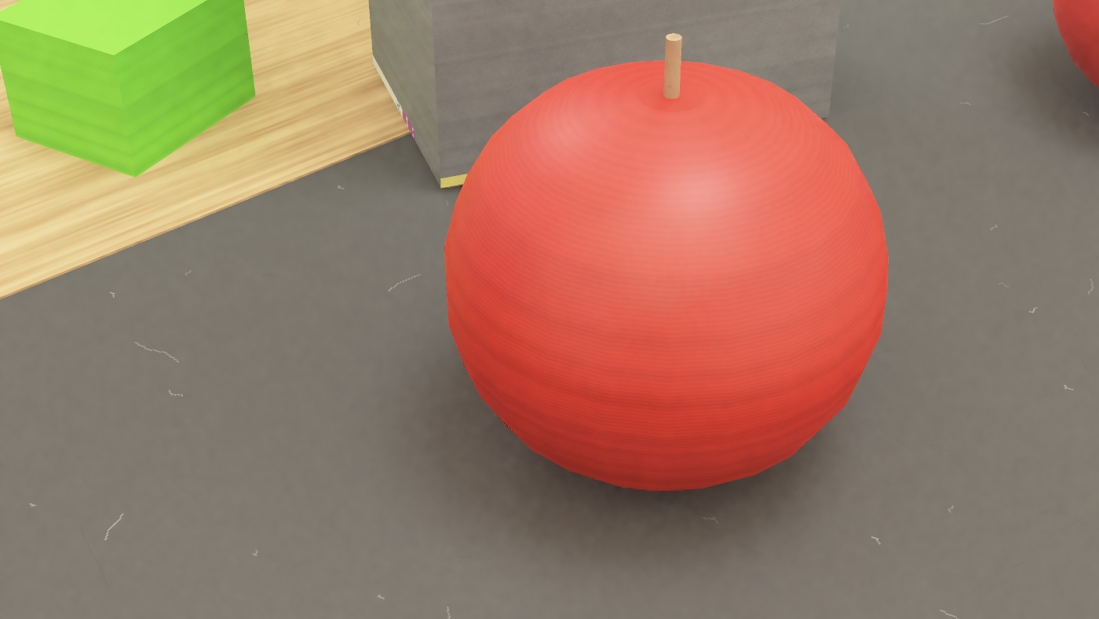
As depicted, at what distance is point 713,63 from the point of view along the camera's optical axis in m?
0.378

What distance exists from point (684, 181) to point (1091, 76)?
0.172 metres

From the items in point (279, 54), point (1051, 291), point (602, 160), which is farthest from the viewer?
point (279, 54)

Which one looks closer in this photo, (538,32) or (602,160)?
(602,160)

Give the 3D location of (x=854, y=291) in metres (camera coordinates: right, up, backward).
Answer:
(0.048, 0.003, -0.263)

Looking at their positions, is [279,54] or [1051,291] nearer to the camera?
[1051,291]

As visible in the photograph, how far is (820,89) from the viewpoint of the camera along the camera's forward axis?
392 millimetres

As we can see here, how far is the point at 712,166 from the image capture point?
0.256 m

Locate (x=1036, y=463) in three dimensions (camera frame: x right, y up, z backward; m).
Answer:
(0.087, -0.027, -0.300)

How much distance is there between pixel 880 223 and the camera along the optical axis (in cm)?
27.6

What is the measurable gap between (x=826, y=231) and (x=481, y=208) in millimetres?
55

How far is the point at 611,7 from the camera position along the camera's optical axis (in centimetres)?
36.1

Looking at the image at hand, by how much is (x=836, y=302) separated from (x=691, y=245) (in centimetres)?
2.6

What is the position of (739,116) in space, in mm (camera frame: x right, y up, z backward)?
(30, 30, -264)

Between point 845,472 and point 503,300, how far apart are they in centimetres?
7.6

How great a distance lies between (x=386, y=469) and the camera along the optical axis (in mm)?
300

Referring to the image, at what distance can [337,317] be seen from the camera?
336mm

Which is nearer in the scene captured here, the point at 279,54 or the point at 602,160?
the point at 602,160

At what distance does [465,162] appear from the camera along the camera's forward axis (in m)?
0.371

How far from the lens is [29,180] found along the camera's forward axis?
1.240 ft

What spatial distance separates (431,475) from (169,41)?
13.4 cm

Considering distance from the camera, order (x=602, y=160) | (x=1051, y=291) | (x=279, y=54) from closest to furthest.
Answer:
(x=602, y=160), (x=1051, y=291), (x=279, y=54)

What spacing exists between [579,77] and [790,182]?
44 mm
